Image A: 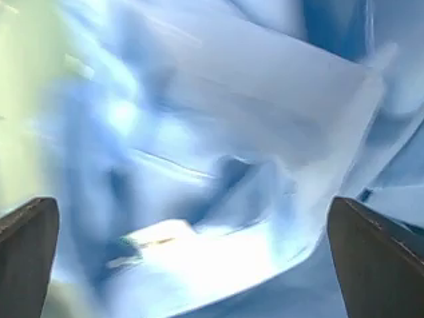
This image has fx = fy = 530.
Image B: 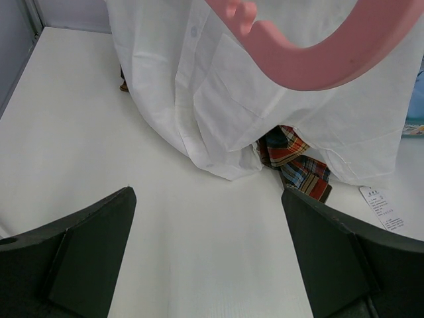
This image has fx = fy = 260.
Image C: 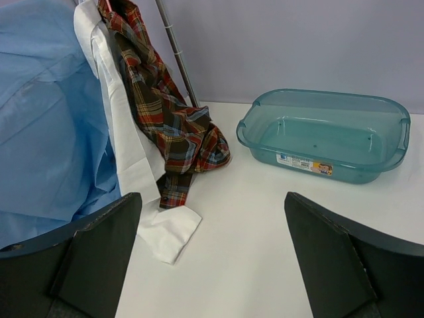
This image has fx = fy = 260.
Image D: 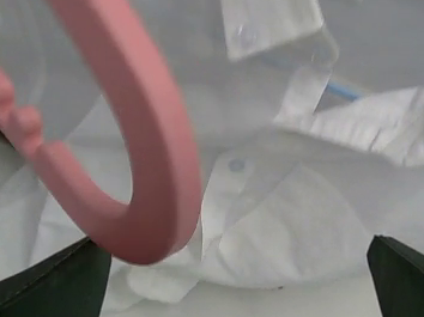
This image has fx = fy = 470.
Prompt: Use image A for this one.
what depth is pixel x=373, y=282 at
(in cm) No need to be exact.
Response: ~12cm

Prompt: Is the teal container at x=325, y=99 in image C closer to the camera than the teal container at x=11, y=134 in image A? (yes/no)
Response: no

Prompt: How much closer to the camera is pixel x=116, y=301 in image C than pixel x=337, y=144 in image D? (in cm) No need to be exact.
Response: 17cm

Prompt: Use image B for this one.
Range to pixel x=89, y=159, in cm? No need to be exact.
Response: ~42cm

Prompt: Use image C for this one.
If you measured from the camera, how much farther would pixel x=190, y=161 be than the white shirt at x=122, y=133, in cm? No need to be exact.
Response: ~13cm

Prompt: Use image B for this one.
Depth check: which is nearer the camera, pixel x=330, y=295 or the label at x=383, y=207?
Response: pixel x=330, y=295

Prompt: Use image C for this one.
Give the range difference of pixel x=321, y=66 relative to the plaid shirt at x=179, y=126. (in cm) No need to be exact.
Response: ~13cm

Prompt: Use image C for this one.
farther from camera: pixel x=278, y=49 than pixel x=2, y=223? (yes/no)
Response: yes

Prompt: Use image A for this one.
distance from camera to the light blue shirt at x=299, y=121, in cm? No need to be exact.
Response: ~24cm

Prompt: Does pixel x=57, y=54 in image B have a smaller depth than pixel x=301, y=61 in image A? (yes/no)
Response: no

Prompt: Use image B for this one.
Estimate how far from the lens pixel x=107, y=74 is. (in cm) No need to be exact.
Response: ~54cm

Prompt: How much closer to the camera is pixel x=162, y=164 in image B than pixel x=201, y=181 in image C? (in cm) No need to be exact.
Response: 23cm

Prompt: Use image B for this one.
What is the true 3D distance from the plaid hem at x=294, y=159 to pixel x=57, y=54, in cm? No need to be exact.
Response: ~54cm

